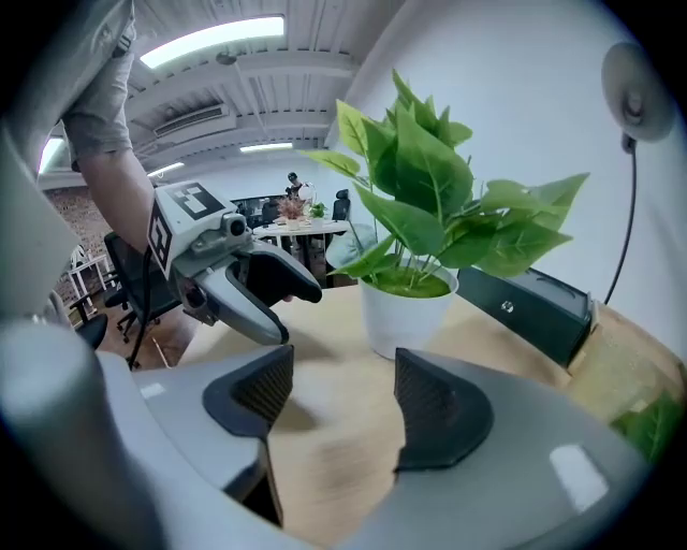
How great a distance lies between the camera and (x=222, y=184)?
3.418 metres

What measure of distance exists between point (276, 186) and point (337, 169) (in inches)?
179.46

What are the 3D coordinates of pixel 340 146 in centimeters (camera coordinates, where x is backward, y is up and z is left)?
(-255.6, 227.8, 2.9)

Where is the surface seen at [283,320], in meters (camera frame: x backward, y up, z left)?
(-0.245, -0.080, 0.093)

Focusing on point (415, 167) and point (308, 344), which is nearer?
point (415, 167)

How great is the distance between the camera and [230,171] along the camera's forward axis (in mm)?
3347

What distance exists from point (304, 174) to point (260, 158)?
124.0 cm

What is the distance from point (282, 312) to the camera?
0.266 meters

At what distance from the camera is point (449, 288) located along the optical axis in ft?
0.474

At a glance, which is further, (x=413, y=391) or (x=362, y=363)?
(x=362, y=363)

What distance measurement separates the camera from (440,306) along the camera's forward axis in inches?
5.14

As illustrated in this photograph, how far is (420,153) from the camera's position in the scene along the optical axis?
0.087 metres

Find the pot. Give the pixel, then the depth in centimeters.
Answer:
[409,312], 13.0 centimeters

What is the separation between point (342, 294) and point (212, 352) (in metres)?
0.235

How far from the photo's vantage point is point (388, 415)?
0.115 m

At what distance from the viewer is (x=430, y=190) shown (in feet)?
0.331

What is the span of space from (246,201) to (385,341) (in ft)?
15.295

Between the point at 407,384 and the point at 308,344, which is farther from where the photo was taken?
the point at 308,344
